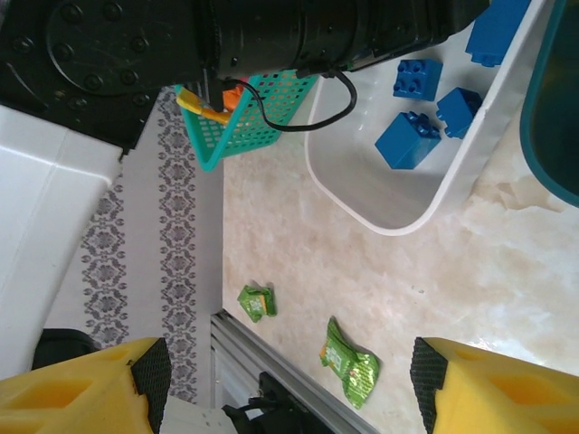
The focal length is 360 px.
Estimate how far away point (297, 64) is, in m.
0.199
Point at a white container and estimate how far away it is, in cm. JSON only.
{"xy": [393, 202], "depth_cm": 33.0}
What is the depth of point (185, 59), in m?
0.151
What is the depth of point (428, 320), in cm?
33.3
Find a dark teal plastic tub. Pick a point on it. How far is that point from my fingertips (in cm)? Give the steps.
Where the fingertips would meet: pixel (292, 355), depth ≈ 9.3 cm
Dark teal plastic tub: pixel (549, 117), depth ≈ 20.0 cm
Forward = object depth − fingertip depth = 20.0 − 9.3 = 10.7 cm
Right of the fingertips ≈ 14.7 cm
Down from the fingertips ≈ -9.4 cm
Total distance = √(forward² + right² + down²) = √(10.7² + 14.7² + (-9.4)²) = 20.5 cm
